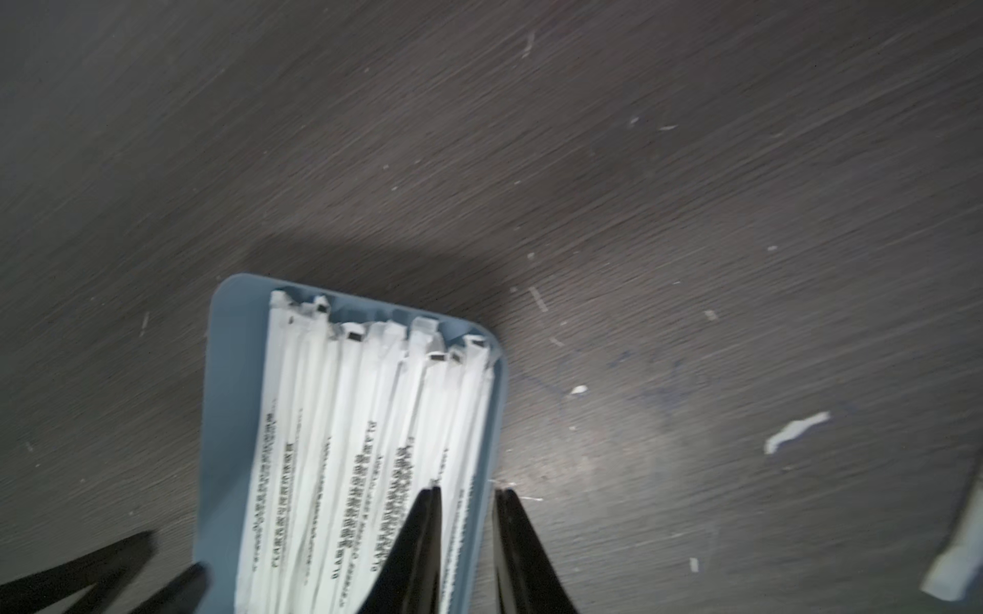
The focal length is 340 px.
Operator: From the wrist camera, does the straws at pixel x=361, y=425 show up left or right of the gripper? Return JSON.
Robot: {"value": "left"}
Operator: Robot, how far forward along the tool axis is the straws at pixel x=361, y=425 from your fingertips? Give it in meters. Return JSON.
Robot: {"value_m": 0.112}
